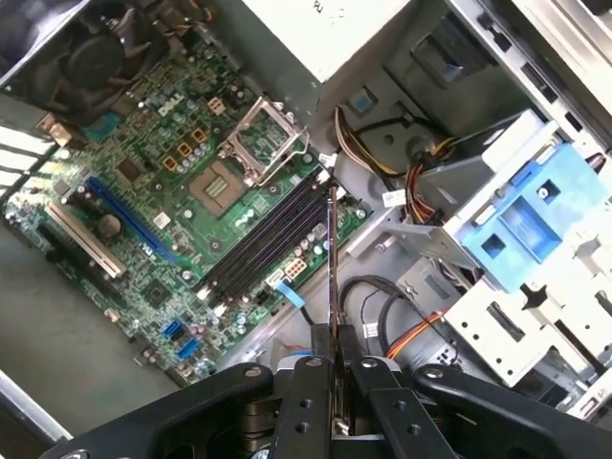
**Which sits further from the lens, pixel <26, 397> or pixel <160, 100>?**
Looking at pixel <160, 100> and pixel <26, 397>, the one further back is pixel <160, 100>.

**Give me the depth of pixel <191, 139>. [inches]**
Pixel <191, 139> appears at a camera distance of 13.8 in.

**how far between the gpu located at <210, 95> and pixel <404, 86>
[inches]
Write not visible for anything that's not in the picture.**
not visible

